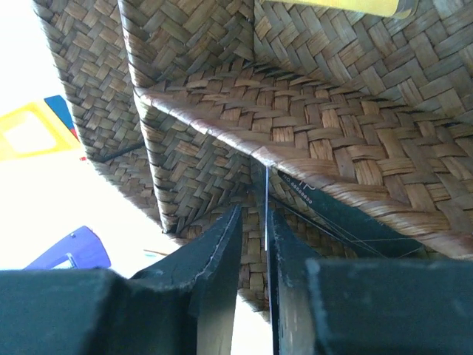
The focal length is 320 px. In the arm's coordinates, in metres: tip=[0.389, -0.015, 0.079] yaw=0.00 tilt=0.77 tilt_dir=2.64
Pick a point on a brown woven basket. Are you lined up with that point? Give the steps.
Brown woven basket: pixel (413, 112)
Going straight down, the gripper lands at: (325, 164)
Offset right in the image ≈ 0.046 m
Offset up in the image ≈ 0.044 m
Image right, in the arm's axes = (cos(yaw), sin(yaw)) = (cos(0.00), sin(0.00)) = (1.000, 0.000)
Image up, in the arm's axes = (-sin(yaw), cos(yaw)) = (0.000, 1.000)
Move = offset right × image right + offset up × image up = 0.046 × (1.000, 0.000) + 0.044 × (0.000, 1.000) = (0.046, 0.044) m
Goal = tip + move = (0.389, -0.015) + (0.046, 0.044) = (0.435, 0.029) m
Distance to move = √(0.046² + 0.044²) = 0.064 m
Lined up (within 0.02 m)? 0.064 ≥ 0.02, so no
